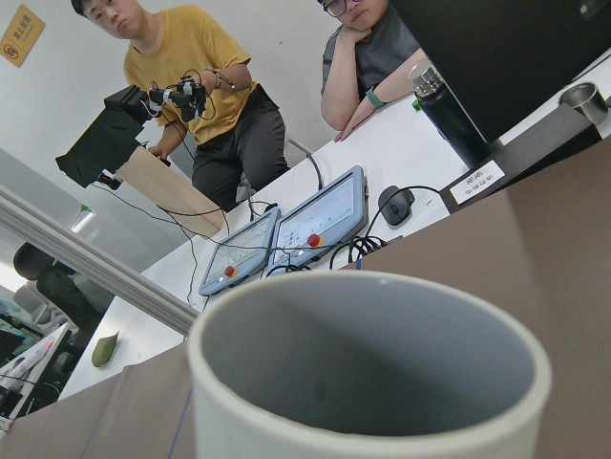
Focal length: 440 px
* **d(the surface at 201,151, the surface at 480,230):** 61.7 in
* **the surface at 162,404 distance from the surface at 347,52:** 41.2 in
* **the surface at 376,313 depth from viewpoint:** 5.7 in
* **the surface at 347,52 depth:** 51.0 in
